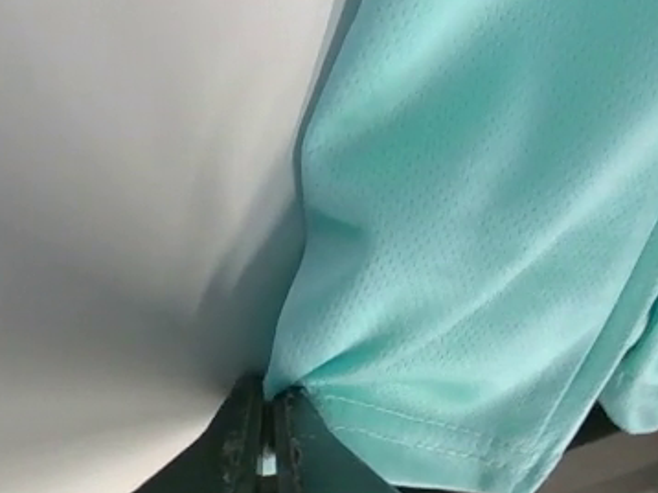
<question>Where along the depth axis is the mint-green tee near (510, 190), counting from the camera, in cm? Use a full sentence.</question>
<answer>The mint-green tee near (510, 190) appears at a camera distance of 13.9 cm.</answer>
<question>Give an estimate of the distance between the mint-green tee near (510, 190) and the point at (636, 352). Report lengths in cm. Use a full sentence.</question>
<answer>The Euclidean distance from the mint-green tee near (510, 190) to the point at (636, 352) measures 9.6 cm.</answer>
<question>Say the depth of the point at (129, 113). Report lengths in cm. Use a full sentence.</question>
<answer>In camera coordinates, the point at (129, 113) has a depth of 9.8 cm.</answer>
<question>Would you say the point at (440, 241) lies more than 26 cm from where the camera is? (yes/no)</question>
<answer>No.</answer>
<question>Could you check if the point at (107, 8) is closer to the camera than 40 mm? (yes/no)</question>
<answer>No.</answer>
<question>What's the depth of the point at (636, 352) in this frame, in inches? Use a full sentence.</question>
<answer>The range from the camera to the point at (636, 352) is 8.2 in.</answer>
